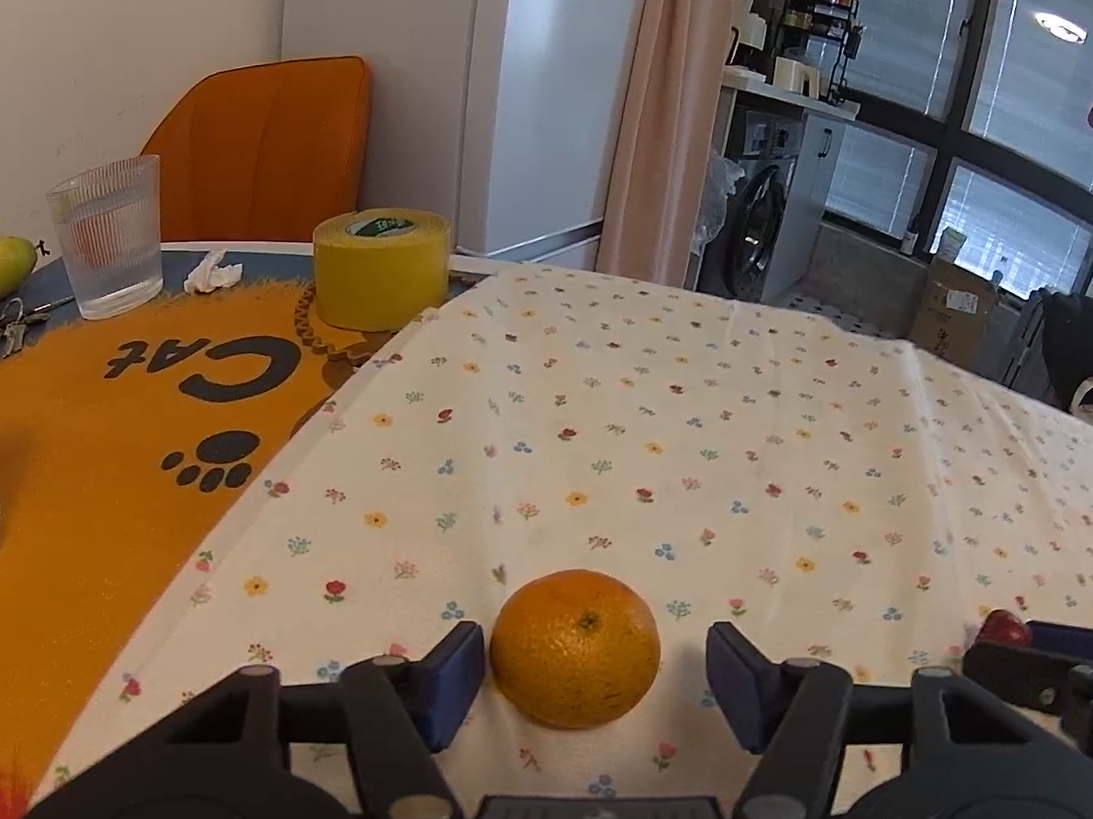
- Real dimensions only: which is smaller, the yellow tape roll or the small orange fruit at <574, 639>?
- the small orange fruit
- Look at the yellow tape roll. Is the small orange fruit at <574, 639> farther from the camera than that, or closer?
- closer
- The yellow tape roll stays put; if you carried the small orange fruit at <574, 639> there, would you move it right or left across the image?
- left
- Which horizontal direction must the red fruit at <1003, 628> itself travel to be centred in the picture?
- left
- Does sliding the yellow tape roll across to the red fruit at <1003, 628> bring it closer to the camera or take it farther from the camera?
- closer
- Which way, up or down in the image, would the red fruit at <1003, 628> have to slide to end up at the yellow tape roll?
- up
